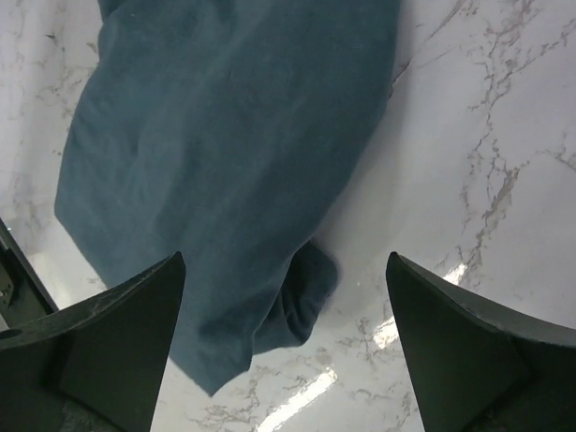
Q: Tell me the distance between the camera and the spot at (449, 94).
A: 179 mm, roughly.
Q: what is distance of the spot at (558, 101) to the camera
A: Approximately 157 mm.
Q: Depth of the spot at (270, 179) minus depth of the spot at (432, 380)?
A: Approximately 78 mm.
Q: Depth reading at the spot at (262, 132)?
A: Close to 188 mm.
